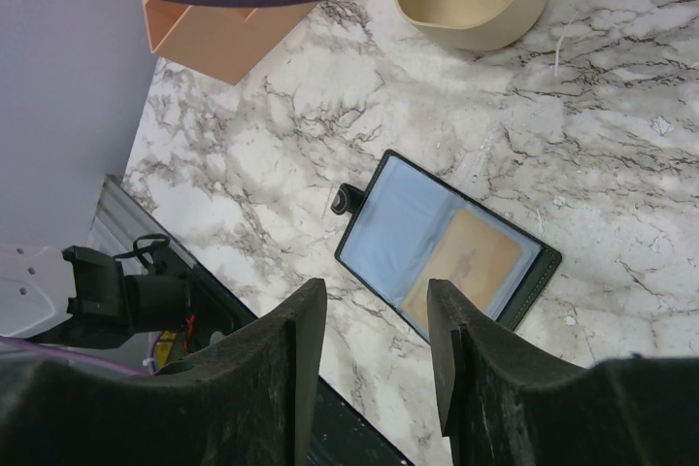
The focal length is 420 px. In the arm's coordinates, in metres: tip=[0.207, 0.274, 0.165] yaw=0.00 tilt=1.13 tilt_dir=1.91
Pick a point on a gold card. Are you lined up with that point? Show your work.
Gold card: pixel (475, 254)
Where the gripper would land if lowered vertically: (513, 290)
Gap right in the picture ≈ -0.024 m
Gap up in the picture ≈ 0.024 m
Picture right, in the arm's axes = (cos(yaw), sin(yaw)) = (cos(0.00), sin(0.00)) = (1.000, 0.000)
Picture up, in the arm's axes = (-sin(yaw), cos(yaw)) = (0.000, 1.000)
Move = gap right × picture right + gap up × picture up = -0.024 × (1.000, 0.000) + 0.024 × (0.000, 1.000) = (-0.024, 0.024) m
New position = tip + move = (0.207, 0.274) + (-0.024, 0.024) = (0.183, 0.298) m
Distance to move = √((-0.024)² + 0.024²) = 0.034 m
Lined up (within 0.02 m)? 0.034 ≥ 0.02, so no
